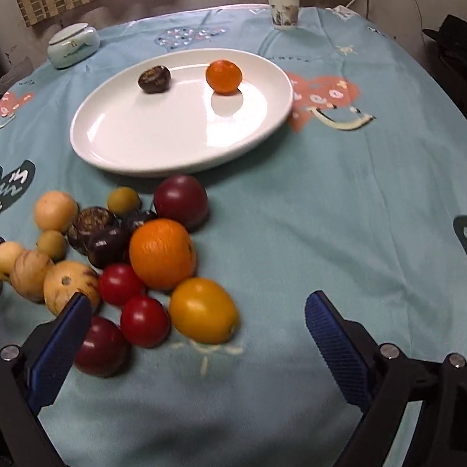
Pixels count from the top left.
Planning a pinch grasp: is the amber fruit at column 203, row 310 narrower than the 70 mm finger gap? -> Yes.
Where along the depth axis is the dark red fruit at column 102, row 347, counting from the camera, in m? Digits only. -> 0.140
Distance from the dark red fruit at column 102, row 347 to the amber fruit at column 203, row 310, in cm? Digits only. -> 6.4
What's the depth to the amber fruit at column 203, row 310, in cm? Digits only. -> 14.6
